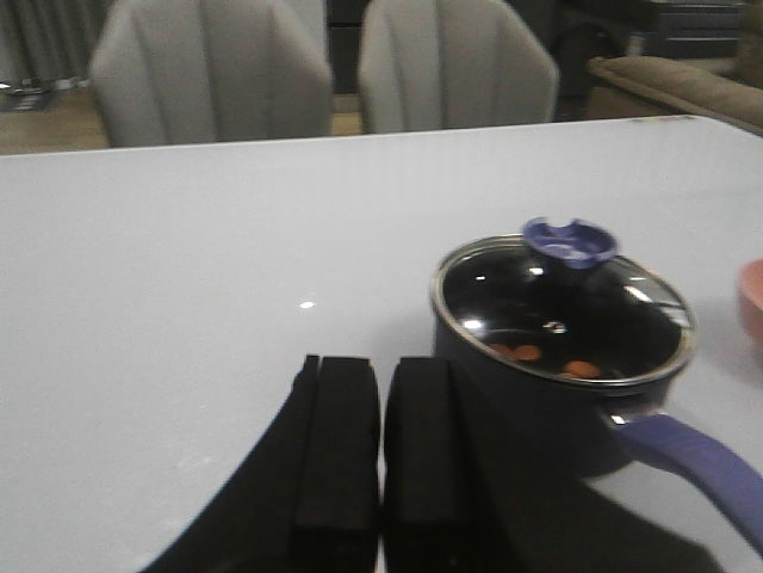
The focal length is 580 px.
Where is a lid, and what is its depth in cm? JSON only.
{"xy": [550, 301], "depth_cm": 46.1}
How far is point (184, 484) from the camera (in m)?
0.366
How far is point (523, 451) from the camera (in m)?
0.080
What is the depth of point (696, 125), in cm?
104.8
